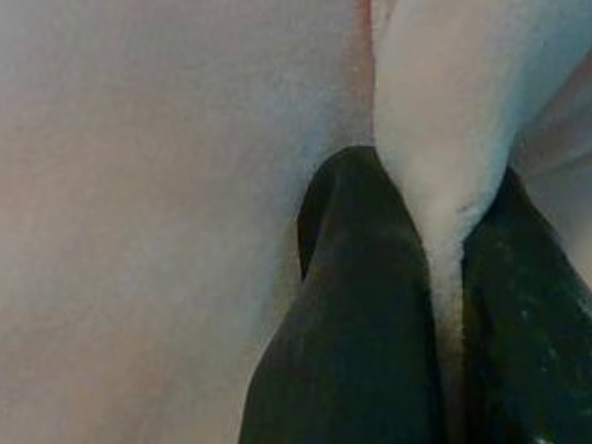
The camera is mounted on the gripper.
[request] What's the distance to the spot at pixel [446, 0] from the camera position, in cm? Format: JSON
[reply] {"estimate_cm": 7.6}
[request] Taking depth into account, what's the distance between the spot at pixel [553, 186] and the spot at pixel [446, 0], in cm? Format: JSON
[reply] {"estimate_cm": 4.0}
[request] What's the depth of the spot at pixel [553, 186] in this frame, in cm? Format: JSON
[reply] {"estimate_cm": 10.5}
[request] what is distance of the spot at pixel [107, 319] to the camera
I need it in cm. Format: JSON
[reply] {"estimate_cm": 8.9}
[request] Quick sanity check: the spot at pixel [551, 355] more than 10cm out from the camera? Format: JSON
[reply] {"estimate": false}
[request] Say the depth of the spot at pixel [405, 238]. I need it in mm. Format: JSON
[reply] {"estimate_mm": 73}
